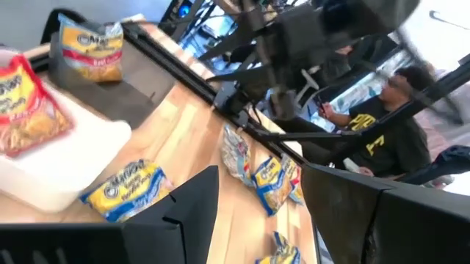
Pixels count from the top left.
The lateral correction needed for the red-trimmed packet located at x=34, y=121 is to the left.
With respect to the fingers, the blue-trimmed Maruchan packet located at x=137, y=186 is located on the left.
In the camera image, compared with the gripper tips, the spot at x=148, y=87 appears higher.
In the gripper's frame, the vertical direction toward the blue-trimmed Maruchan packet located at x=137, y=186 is down.
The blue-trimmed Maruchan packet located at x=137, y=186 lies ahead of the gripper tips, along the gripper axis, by 9 in.
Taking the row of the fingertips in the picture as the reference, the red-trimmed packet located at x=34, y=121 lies above it.
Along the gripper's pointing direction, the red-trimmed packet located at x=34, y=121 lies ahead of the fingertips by 8 in.
